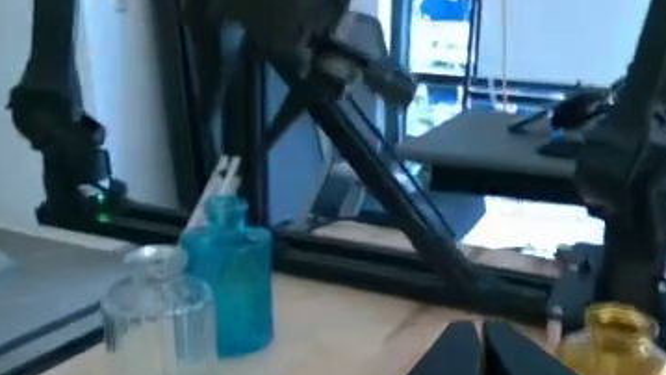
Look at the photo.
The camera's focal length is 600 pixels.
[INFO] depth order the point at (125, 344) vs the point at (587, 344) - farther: The point at (125, 344).
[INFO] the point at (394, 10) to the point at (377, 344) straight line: 2.991 m.
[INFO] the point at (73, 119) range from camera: 0.718 m.
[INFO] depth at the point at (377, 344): 0.456 m.
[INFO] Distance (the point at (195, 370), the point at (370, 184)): 0.227 m.
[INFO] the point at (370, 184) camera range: 0.527 m.
